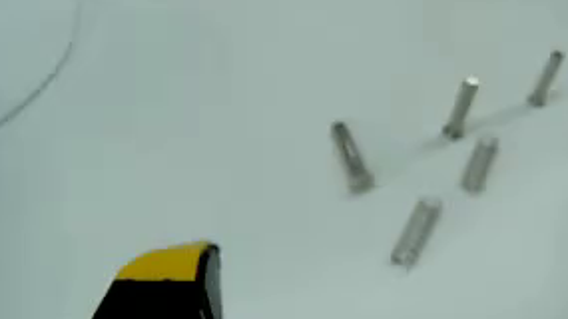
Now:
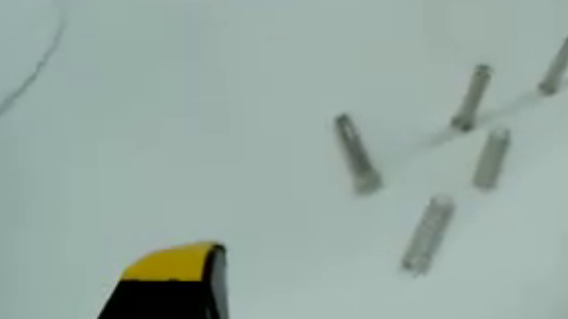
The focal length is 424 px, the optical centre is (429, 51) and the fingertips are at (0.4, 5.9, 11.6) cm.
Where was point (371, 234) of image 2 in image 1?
[365, 234]
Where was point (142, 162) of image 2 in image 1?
[147, 164]
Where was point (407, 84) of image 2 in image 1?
[401, 95]
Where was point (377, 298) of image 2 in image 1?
[369, 296]
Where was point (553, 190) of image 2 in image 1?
[539, 194]
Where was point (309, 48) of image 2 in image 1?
[309, 61]
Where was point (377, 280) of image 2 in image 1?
[370, 279]
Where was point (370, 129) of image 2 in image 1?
[364, 135]
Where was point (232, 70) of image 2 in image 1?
[235, 81]
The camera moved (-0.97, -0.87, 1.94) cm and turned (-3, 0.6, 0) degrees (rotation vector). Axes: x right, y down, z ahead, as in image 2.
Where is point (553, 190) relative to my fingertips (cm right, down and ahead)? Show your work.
Same point in image 1: (539, 194)
Lens distortion: large, but it mostly cancels out here
With the camera's turn undone = (539, 194) rotated by (3, -0.6, 0) degrees = (533, 169)
Parallax in y = 169 - 190 = -21 px
Pixels from centre = 169 - 51 = 118 px
Depth = (focal length × move down - pixels from centre × move ahead) / parallax = (424 × (-0.87) - 118 × 1.94) / (-21) = (-368.88 - 228.92) / (-21) = -597.8 / (-21) = 28.5 cm
Right of the camera ≈ 8.9 cm
Down from the camera ≈ 10.0 cm
From the fingertips = (right, down, depth) - fingertips = (8.9, 10.0, 28.5) - (0.4, 5.9, 11.6) = (8.5, 4.1, 16.9) cm
Is that point where the fingertips would close? no
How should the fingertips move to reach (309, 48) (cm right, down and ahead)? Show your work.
Same point in image 1: (309, 61)
Lens distortion: small
With the camera's turn undone = (309, 61) rotated by (3, -0.6, 0) degrees = (304, 39)
Parallax in y = 39 - 48 = -9 px, too small to triangulate
Estimated depth ≈ 35.3 cm
Right of the camera ≈ -10.2 cm
Down from the camera ≈ -0.2 cm
From the fingertips = (right, down, depth) - fingertips = (-10.2, -0.2, 35.3) - (0.4, 5.9, 11.6) = (-10.6, -6.1, 23.7) cm
Is that point where the fingertips would close? no
